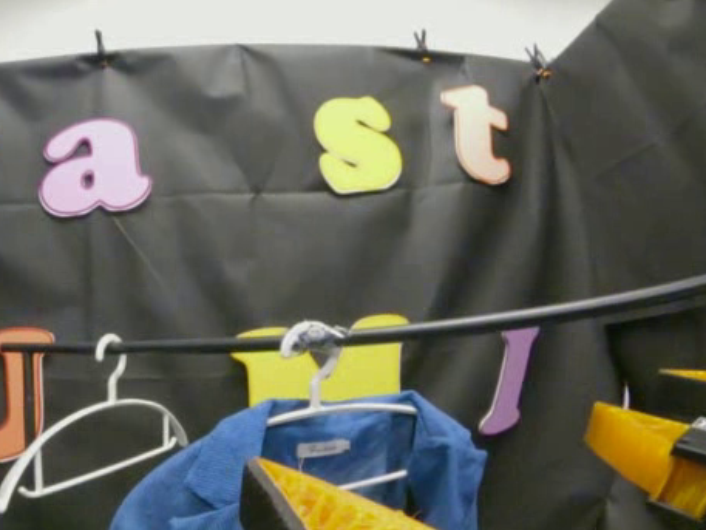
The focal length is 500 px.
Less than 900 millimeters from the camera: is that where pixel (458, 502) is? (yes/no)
yes
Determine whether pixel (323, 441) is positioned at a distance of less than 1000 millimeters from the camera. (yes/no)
yes
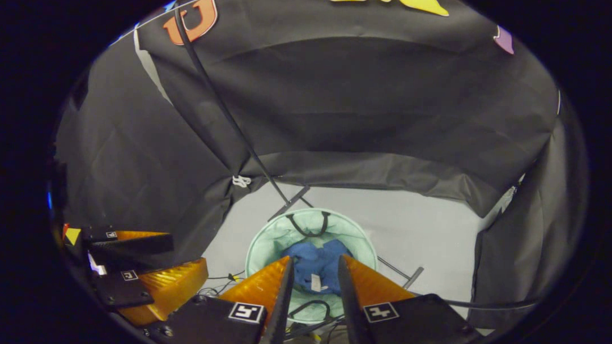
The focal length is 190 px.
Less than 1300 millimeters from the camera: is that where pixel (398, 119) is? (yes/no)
yes
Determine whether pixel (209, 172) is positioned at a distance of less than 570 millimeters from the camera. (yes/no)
no
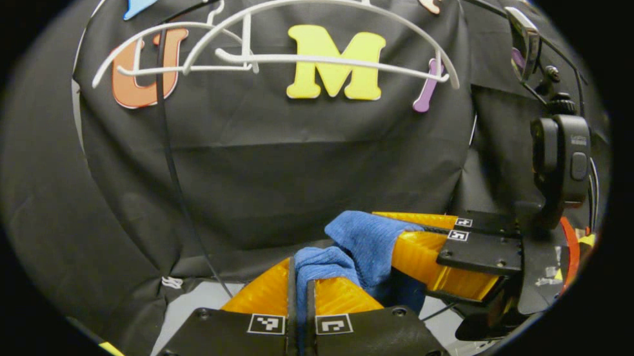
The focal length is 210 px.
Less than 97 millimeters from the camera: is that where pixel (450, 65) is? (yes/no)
no
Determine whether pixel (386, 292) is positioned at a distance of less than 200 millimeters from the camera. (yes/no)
yes
